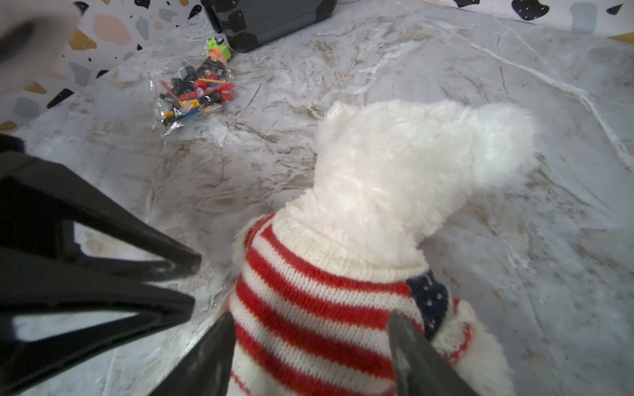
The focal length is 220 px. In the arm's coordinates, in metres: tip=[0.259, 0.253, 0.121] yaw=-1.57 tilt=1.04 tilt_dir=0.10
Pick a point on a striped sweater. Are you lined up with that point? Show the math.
Striped sweater: at (311, 316)
Where the gripper would land if lowered straight down: (314, 325)
Offset right in the picture ≈ -0.002 m
Offset up in the picture ≈ 0.003 m
Picture right, in the arm's axes = (cos(yaw), sin(yaw)) = (cos(-1.57), sin(-1.57)) = (0.001, -1.000)
Picture up, in the arm's axes = (-sin(yaw), cos(yaw)) = (1.000, 0.001)
Move = offset right × picture right + offset up × picture up = -0.002 × (0.001, -1.000) + 0.003 × (1.000, 0.001) = (0.003, 0.002) m
New position = tip + move = (0.259, 0.253) + (0.003, 0.002) = (0.262, 0.255) m
Distance to move = √(0.003² + 0.002²) = 0.004 m
Lined up (within 0.02 m)? 0.004 < 0.02, so yes
